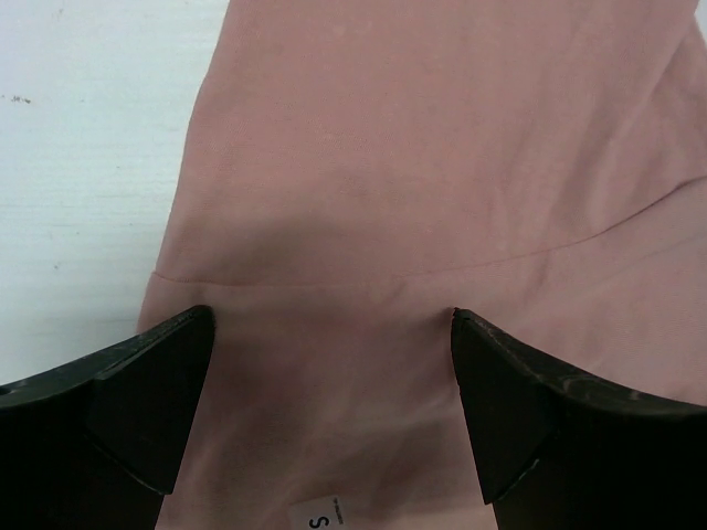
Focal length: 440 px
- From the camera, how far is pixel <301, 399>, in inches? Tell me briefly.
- Pixel <301, 399> appears at a camera distance of 5.9 in.
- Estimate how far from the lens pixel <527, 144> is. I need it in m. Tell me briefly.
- From the lens, pixel <527, 144> is about 0.156 m away.
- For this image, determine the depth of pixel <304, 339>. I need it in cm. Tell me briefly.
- Seen from the camera, pixel <304, 339> lies at a depth of 15.2 cm.
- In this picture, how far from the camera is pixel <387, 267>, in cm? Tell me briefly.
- The distance from the camera to pixel <387, 267> is 15.5 cm.
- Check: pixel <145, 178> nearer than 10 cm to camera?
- No.
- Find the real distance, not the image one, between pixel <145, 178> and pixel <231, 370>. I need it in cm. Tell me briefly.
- Pixel <145, 178> and pixel <231, 370> sit about 7.4 cm from each other.
